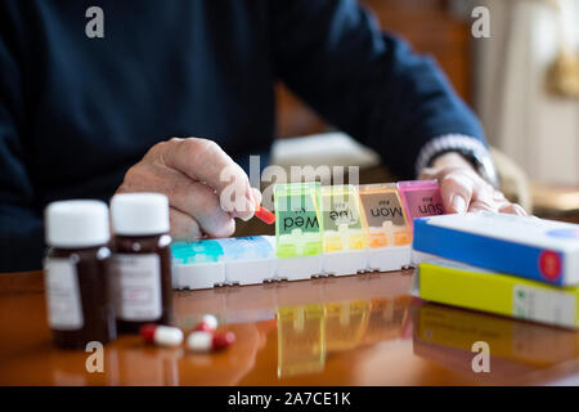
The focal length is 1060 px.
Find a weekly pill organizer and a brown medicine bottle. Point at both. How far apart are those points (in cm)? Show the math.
Weekly pill organizer: at (315, 237), depth ≈ 62.1 cm
Brown medicine bottle: at (79, 273), depth ≈ 49.8 cm
Offset across the image ≈ 11.5 cm
Depth offset = 62.1 - 49.8 = 12.3 cm
Straight-line distance = √(offset across the image² + depth offset²) = √(11.5² + 12.3²) = 16.8 cm
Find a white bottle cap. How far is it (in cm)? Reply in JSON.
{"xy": [76, 224], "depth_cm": 49.6}
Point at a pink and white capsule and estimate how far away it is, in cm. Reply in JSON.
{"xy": [209, 340], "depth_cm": 51.3}
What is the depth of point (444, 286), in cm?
57.0
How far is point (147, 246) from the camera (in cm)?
51.8
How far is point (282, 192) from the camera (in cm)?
62.6
